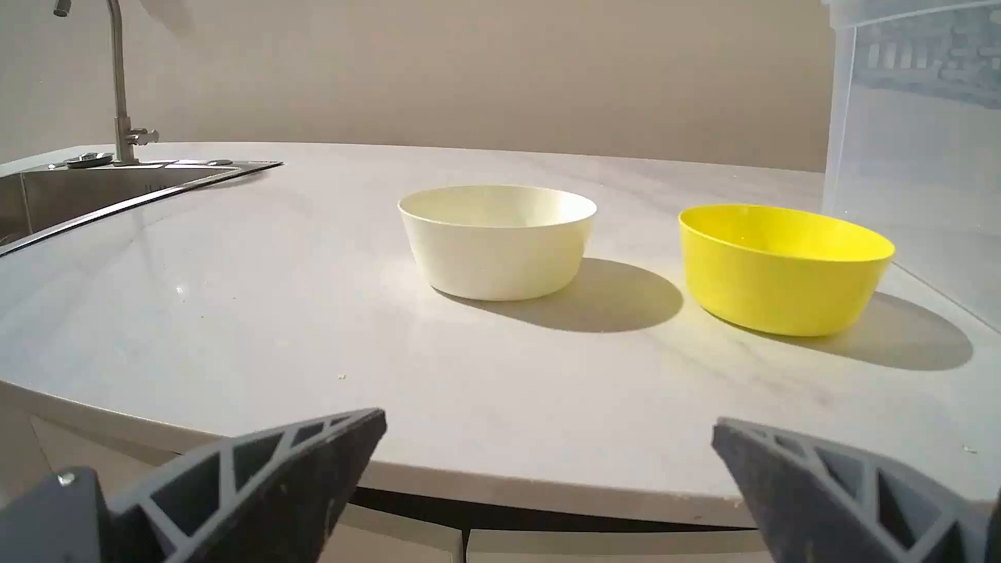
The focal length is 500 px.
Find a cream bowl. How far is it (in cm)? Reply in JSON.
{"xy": [495, 243], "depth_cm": 25.3}
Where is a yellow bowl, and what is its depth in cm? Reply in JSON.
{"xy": [767, 268], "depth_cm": 23.5}
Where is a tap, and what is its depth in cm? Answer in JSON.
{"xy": [127, 136], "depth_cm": 67.9}
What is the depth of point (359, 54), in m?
1.10
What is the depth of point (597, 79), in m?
1.11
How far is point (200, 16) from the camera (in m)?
1.06
